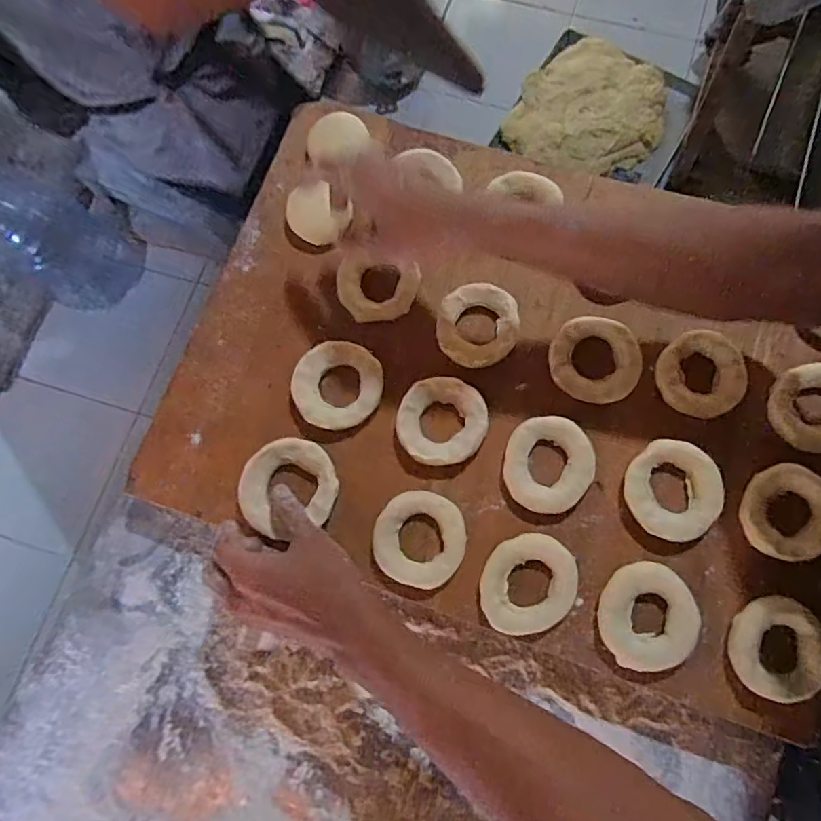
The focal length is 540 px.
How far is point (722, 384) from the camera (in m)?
0.451
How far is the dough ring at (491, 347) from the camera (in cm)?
47.8
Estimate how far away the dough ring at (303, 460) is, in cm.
45.2
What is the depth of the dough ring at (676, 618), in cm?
41.8
